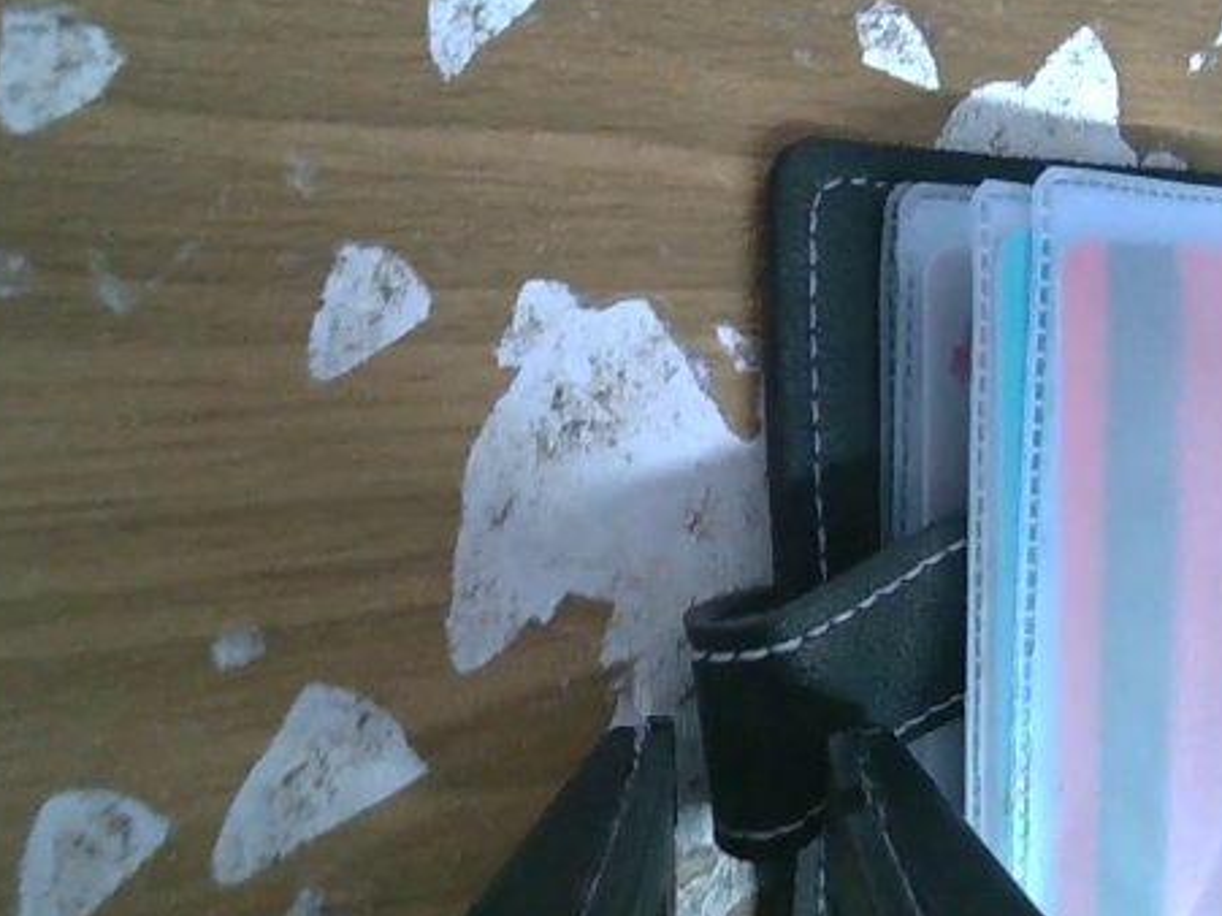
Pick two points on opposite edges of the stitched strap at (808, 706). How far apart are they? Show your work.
Actual size ≈ 2.5 cm
Edges: (704, 743), (962, 652)
Apparent size = √((962 - 704)² + (743 - 652)²) = 274 px
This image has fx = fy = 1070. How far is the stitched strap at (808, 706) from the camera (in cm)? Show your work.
Depth = focal length × actual size / apparent size = 1070 × 2.5 / 274 = 9.8 cm
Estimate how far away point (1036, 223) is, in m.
0.092
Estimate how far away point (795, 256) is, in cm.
9.7
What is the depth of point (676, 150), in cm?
9.6
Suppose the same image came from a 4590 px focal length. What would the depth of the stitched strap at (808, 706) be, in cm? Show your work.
Depth = focal length × actual size / apparent size = 4590 × 2.5 / 274 = 41.9 cm
